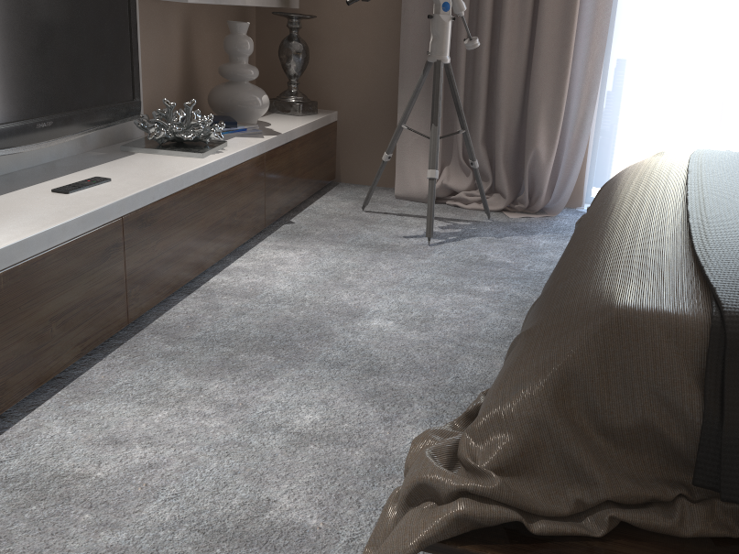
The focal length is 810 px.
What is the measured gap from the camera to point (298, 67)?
410 centimetres

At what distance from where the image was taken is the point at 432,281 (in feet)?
9.77

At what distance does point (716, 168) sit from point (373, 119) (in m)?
2.59

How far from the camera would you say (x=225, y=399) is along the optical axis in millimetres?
2039

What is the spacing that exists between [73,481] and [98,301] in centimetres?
67

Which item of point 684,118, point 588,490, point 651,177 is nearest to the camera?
point 588,490

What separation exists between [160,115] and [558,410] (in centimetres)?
231

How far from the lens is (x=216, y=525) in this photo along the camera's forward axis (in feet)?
5.11

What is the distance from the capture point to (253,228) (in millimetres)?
3342

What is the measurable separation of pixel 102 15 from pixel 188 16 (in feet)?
3.40

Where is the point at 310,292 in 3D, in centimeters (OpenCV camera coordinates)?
(-20, 5, 280)

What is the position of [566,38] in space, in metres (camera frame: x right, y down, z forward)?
(0.95, -1.16, 3.83)

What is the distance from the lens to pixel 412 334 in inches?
97.6

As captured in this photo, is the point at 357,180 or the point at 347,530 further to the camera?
the point at 357,180

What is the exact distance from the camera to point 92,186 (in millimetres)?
2424

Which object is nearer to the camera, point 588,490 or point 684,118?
point 588,490

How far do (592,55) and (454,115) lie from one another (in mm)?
764

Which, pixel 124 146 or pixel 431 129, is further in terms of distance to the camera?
pixel 431 129

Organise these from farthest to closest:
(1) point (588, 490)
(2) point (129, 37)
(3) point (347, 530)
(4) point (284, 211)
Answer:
(4) point (284, 211) > (2) point (129, 37) > (3) point (347, 530) > (1) point (588, 490)

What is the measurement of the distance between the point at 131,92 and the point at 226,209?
1.64 ft

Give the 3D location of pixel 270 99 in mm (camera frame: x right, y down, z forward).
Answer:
(-484, -888, 4160)

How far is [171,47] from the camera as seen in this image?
3.50 meters

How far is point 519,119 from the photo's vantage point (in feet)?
13.2
